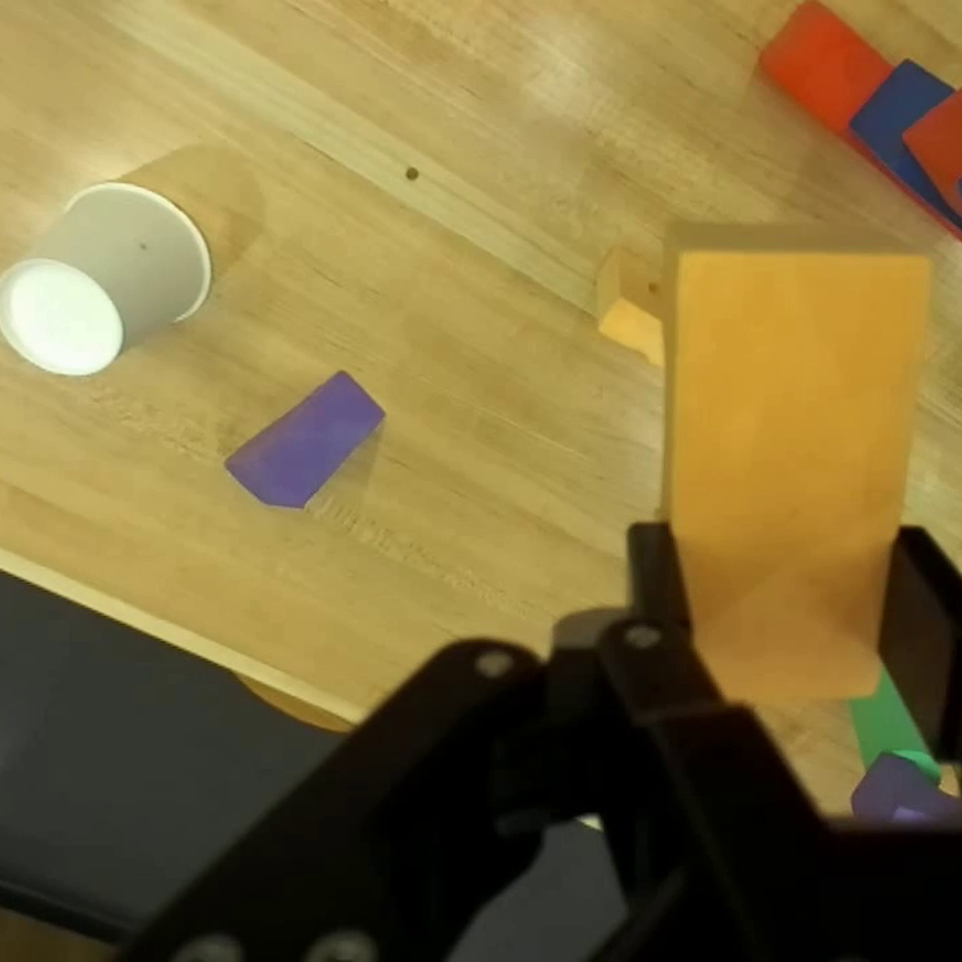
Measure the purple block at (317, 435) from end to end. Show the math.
Physical span ≈ 9.2 cm
Endpoints: (252, 494), (367, 392)
Span in pixels = sqrt((367 - 252)^2 + (494 - 392)^2) = 154 px
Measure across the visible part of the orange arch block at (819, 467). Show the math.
Physical span ≈ 4.0 cm
Endpoints: (664, 462), (906, 471)
Span in pixels = sqrt((906 - 664)^2 + (471 - 462)^2) = 242 px
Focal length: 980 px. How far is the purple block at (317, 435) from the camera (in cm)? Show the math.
Distance = focal length * physical span / span in pixels = 980 * 9.2 / 154 = 58.5 cm
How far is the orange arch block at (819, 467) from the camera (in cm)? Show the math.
Distance = focal length * physical span / span in pixels = 980 * 4.0 / 242 = 16.2 cm
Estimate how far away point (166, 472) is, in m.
0.609
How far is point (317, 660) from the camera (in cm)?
69.4
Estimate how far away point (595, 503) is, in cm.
62.1
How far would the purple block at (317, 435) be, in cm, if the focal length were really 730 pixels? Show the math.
Distance = focal length * physical span / span in pixels = 730 * 9.2 / 154 = 43.6 cm
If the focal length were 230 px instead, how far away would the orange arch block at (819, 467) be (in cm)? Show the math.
Distance = focal length * physical span / span in pixels = 230 * 4.0 / 242 = 3.8 cm
